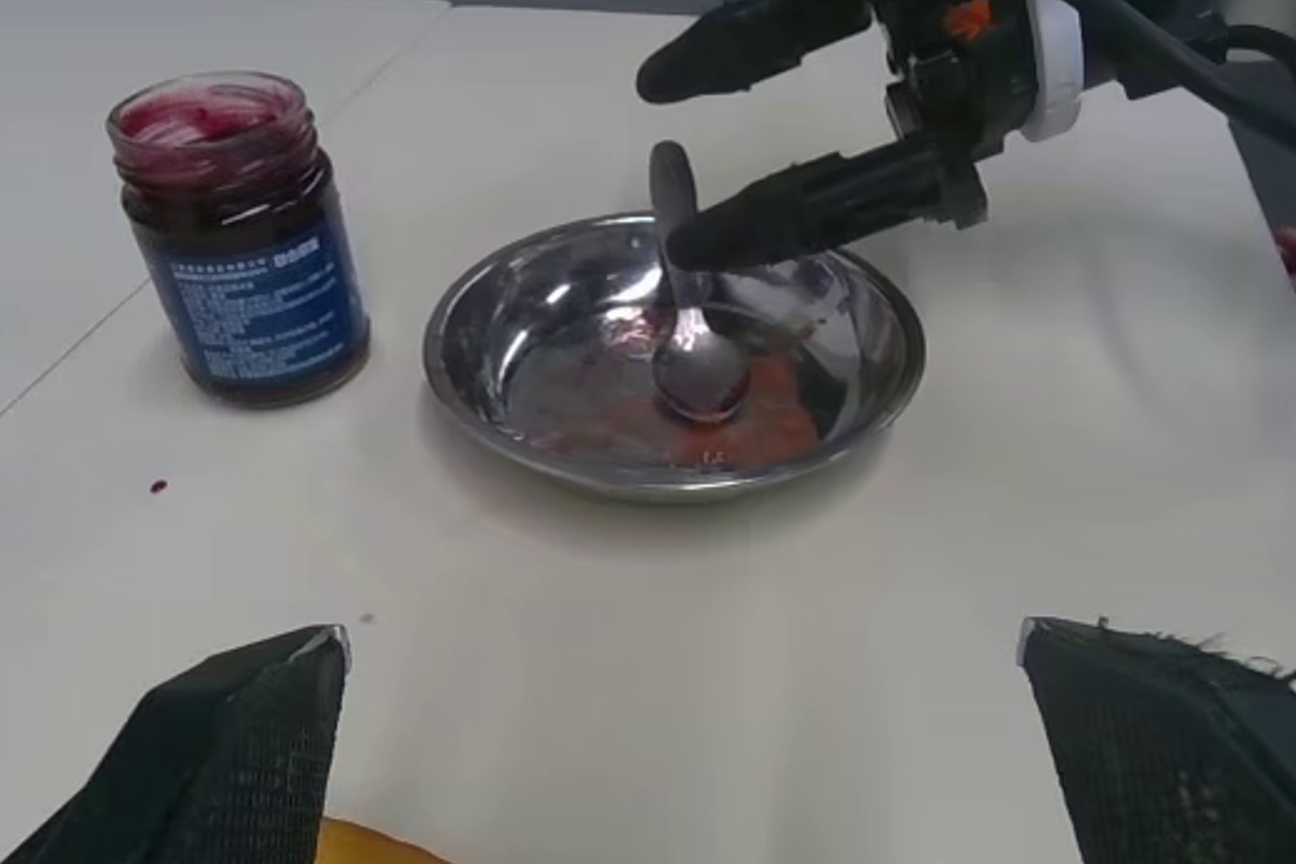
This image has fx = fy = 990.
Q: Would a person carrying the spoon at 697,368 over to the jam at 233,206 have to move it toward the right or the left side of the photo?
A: left
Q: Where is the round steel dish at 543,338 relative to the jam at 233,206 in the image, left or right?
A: right
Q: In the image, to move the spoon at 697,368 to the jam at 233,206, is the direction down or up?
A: up
